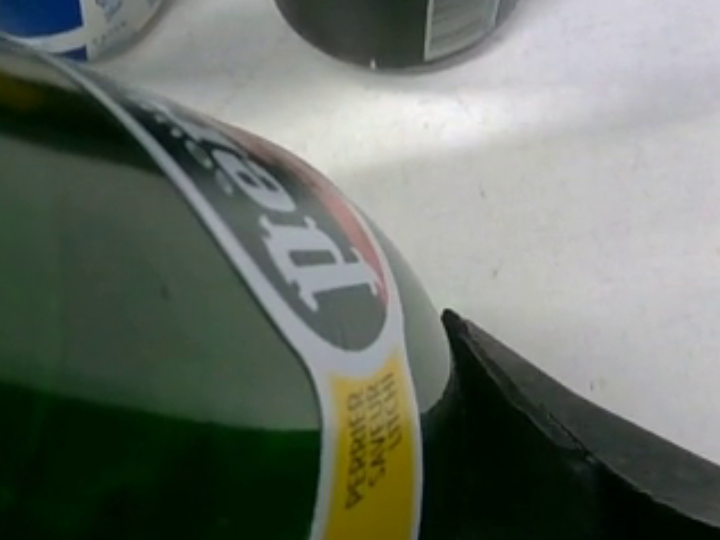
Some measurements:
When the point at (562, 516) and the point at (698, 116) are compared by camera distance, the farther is the point at (698, 116).
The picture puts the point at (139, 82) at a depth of 193mm.
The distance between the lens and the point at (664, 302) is 182mm.
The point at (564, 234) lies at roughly 185mm from the camera.
